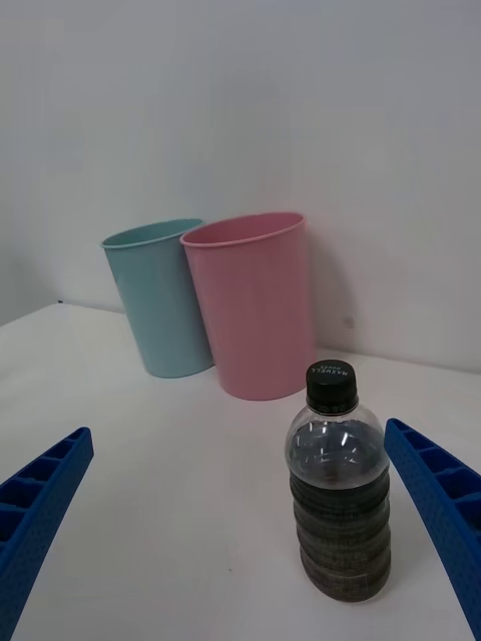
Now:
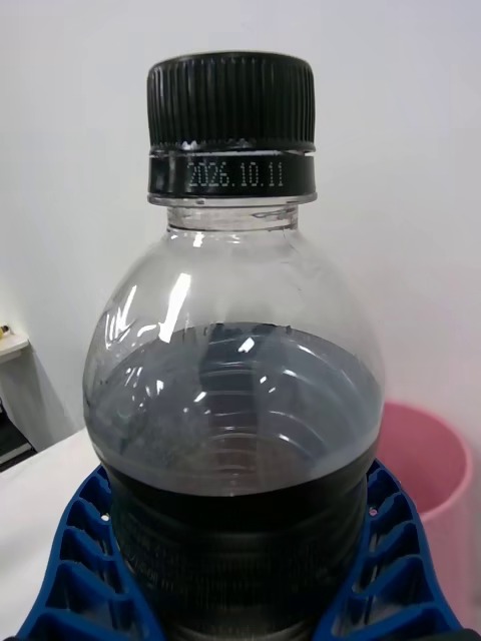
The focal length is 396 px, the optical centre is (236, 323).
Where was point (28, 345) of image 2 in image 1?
out of view
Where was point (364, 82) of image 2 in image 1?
out of view
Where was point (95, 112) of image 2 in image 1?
out of view
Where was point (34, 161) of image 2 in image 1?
out of view
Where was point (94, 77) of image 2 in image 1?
out of view
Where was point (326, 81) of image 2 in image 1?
out of view
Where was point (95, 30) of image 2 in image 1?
out of view
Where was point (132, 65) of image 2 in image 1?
out of view
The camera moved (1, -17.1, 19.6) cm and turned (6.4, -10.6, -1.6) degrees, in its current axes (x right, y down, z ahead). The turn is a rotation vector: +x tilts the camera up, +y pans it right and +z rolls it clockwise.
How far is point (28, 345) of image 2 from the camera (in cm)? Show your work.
Same point in image 1: out of view, so can't triangulate
Depth: about 135.9 cm
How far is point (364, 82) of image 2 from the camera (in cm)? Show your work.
Same point in image 1: out of view, so can't triangulate
Depth: about 30.0 cm
